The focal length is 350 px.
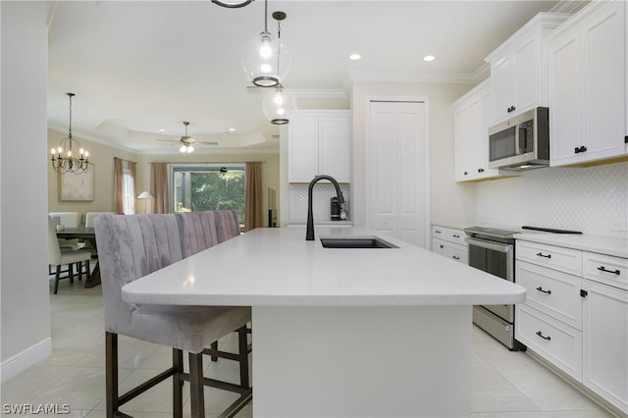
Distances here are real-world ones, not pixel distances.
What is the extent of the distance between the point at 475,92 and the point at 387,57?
1033 millimetres

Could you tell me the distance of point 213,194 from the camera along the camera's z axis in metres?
9.84

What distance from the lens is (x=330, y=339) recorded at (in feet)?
3.43

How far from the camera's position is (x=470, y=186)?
441 centimetres

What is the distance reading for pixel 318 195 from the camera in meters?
4.94

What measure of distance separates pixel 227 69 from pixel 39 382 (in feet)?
11.5

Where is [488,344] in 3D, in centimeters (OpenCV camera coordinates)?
(140, 109, 281)

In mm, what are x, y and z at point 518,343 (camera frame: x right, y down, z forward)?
(1570, 1035, 2682)

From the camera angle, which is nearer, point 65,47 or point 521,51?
point 521,51

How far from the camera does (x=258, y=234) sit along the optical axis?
2564 millimetres

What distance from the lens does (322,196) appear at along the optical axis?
494 cm

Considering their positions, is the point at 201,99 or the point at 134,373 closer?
the point at 134,373

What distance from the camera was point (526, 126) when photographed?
2.72 m

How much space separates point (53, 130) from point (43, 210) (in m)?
5.29

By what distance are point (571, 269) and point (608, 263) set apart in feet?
0.90

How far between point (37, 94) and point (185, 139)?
4.58 metres

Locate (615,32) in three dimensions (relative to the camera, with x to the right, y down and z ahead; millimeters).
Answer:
(1740, -1016, 2016)

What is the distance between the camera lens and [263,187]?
31.3 feet

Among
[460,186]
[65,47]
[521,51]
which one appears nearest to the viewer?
[521,51]

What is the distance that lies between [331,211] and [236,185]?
18.4 ft

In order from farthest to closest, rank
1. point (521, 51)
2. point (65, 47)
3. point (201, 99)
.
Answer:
point (201, 99) → point (65, 47) → point (521, 51)

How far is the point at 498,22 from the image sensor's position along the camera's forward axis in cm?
313

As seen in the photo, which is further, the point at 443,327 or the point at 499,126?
the point at 499,126
